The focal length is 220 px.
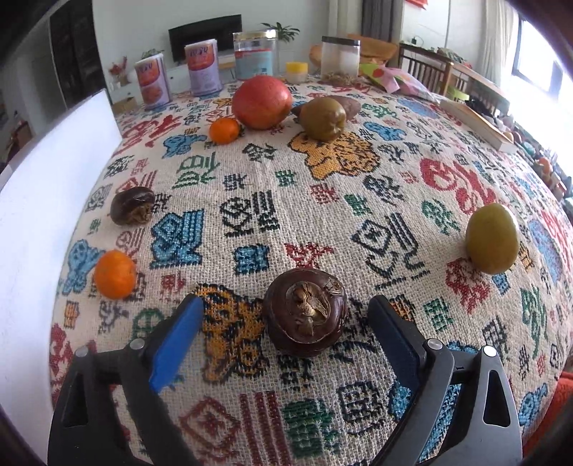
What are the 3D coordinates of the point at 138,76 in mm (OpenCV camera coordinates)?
(-299, -330, 287)

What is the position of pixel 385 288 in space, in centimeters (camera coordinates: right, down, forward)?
(6.1, 3.1, 11.9)

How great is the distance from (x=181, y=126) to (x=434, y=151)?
0.35m

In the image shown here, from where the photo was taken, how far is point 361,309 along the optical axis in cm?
11.3

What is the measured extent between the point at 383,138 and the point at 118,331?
0.32 meters

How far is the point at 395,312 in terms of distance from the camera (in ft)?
0.29

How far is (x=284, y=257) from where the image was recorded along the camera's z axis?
0.438ft

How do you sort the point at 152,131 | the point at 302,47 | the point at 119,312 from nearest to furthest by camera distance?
the point at 119,312, the point at 152,131, the point at 302,47

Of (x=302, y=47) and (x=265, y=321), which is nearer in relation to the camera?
(x=265, y=321)

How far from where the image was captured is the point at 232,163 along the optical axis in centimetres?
19.7

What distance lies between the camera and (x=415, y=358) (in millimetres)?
61

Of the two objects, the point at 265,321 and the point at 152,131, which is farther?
the point at 152,131

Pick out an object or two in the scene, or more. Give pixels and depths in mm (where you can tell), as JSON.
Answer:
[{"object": "small orange", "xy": [115, 274], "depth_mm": 104}, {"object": "brownish pear", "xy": [322, 118], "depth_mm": 195}, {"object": "dark brown round fruit", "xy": [307, 317], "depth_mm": 88}, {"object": "patterned tablecloth", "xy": [287, 201], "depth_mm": 164}, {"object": "yellow-green fruit", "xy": [492, 238]}, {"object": "sweet potato", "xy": [349, 106], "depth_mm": 226}]

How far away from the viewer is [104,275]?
0.334 ft

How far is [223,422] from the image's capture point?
7.7 centimetres

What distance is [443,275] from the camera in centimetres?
12.2

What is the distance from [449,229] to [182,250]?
0.677 ft

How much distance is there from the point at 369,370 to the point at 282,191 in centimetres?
13.8
